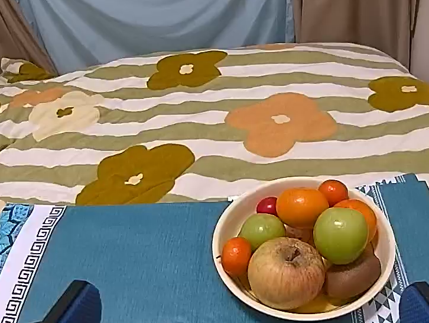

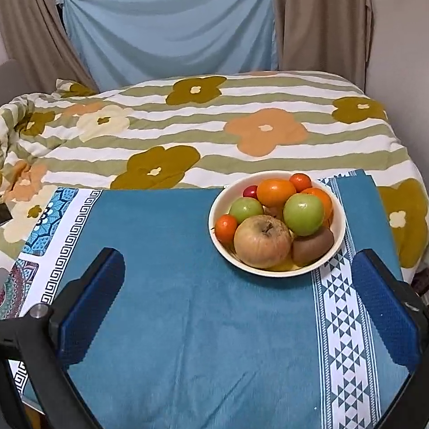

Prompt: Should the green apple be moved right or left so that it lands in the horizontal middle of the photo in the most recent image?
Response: Left.

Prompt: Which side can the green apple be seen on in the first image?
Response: Right.

